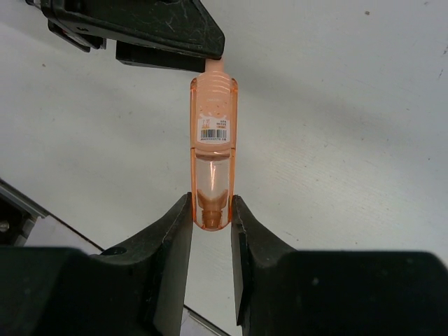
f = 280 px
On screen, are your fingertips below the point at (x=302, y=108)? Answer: Yes.
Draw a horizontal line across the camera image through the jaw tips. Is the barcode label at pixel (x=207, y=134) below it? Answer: No.
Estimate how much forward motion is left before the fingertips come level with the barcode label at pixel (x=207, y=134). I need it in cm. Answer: 2.2 cm in the pointing direction.
